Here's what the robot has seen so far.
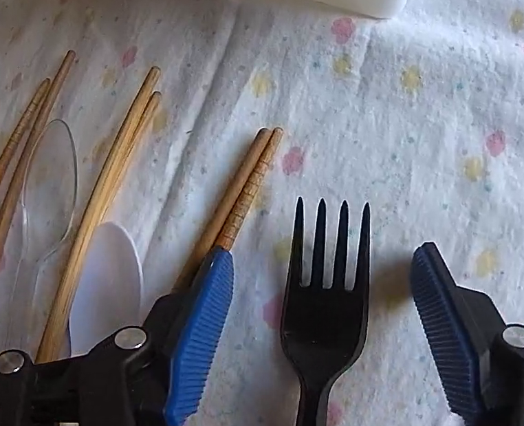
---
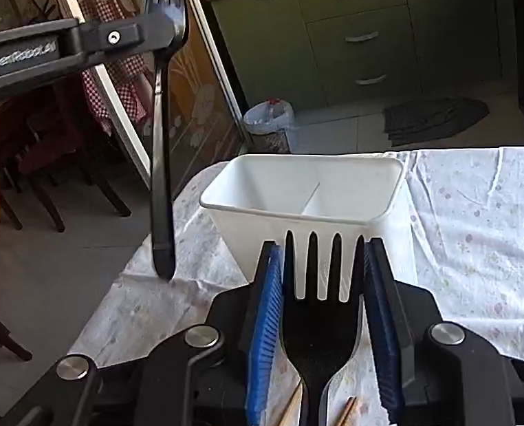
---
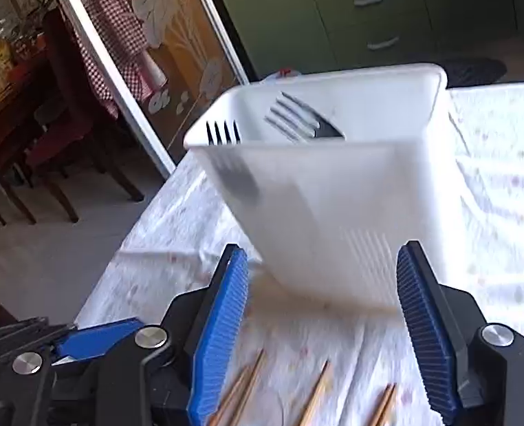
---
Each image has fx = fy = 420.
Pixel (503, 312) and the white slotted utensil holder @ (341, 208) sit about 14.0cm from each other.
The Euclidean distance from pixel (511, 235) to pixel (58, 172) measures 291.0cm.
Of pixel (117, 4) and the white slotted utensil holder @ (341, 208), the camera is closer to the white slotted utensil holder @ (341, 208).
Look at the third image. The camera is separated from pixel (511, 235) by 27.9cm.
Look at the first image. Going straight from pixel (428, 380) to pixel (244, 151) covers 9.6cm.
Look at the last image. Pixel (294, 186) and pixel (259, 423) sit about 16.9cm from each other.
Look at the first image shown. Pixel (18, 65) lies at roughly 17.6cm from the camera.
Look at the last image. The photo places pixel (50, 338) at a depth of 23.0cm.
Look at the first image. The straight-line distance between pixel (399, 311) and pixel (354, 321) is 1.4cm.
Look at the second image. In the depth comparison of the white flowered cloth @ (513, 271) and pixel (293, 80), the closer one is the white flowered cloth @ (513, 271).
